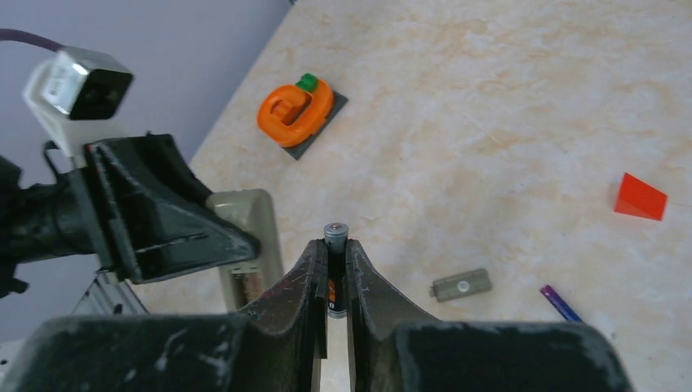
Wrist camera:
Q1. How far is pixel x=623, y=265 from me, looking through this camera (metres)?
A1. Estimated at 0.306 metres.

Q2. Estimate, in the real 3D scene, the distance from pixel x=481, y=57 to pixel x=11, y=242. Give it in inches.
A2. ~21.0 inches

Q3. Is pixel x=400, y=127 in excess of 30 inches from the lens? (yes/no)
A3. No.

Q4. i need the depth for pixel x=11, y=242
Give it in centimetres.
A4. About 26.1 centimetres from the camera.

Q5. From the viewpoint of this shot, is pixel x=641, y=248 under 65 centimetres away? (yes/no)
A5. Yes.

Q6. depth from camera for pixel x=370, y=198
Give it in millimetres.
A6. 471 millimetres or so.

